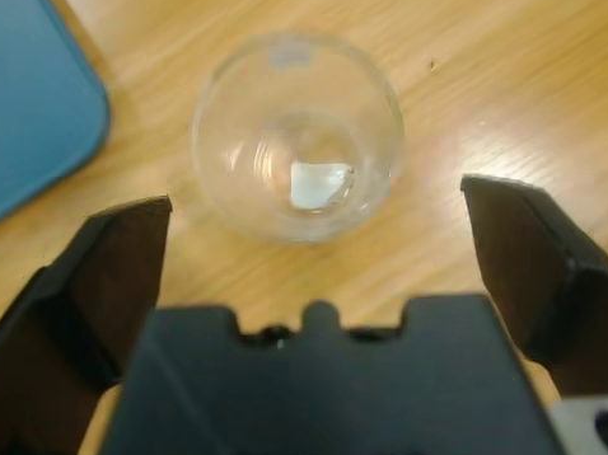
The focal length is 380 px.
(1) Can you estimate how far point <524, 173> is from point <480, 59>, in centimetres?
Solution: About 6.7 centimetres, straight-line.
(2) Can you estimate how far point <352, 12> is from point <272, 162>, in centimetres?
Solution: About 9.5 centimetres, straight-line.
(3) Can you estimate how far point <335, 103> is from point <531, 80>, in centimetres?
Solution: About 10.7 centimetres, straight-line.
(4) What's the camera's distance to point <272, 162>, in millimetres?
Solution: About 213 millimetres from the camera.
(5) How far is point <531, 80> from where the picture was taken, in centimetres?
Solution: About 20.0 centimetres.
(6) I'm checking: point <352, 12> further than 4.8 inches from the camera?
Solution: yes
